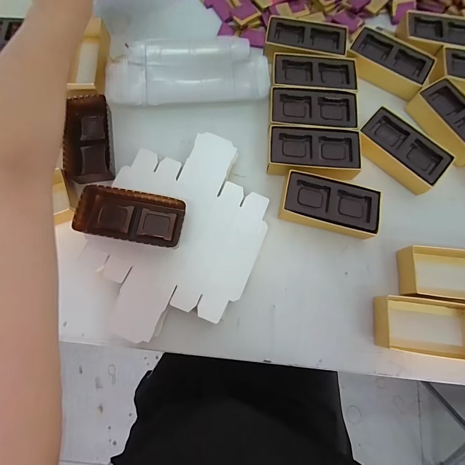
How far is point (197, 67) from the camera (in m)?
0.37
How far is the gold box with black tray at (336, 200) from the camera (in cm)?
33.9
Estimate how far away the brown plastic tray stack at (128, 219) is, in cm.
31.3
